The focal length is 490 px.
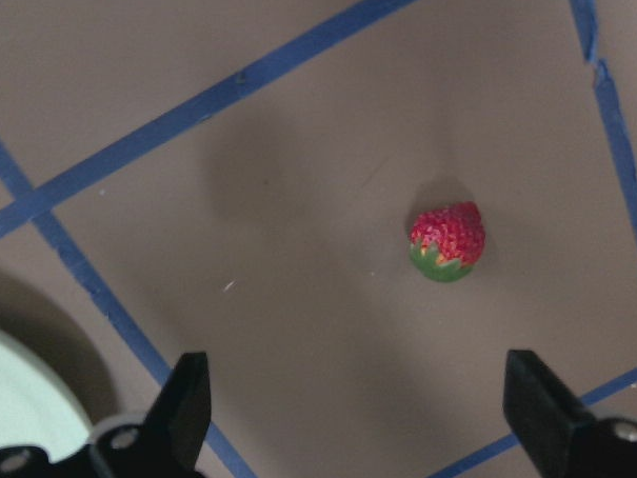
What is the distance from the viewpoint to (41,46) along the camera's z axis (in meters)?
0.185

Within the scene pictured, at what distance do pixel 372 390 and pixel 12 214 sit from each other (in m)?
0.185

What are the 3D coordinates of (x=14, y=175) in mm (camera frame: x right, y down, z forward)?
(-123, -26, 199)

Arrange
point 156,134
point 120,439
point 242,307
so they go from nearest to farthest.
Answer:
point 120,439
point 156,134
point 242,307

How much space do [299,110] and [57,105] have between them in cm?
9.5

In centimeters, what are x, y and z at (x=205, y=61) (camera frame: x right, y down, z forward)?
(-4.4, -6.9, 19.3)

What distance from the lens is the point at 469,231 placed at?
0.661ft

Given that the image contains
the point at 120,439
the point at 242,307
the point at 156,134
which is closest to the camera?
the point at 120,439

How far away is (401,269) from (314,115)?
8.2 centimetres

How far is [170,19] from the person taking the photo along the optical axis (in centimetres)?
18.7

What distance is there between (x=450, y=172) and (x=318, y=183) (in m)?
0.059

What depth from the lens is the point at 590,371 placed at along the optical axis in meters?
0.266

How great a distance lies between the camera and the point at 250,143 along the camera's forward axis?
20.5cm

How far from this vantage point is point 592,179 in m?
0.228

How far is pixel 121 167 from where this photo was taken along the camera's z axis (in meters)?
0.202

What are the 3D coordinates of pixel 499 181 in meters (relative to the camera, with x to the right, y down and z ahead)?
(0.082, -0.026, 0.223)

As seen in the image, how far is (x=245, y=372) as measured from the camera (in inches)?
9.48

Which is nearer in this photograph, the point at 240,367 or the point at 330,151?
the point at 330,151

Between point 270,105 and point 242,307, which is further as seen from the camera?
point 242,307

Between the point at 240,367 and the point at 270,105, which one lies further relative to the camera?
the point at 240,367

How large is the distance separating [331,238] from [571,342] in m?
0.143

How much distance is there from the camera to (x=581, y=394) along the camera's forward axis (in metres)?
0.270

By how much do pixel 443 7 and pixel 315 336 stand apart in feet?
0.507
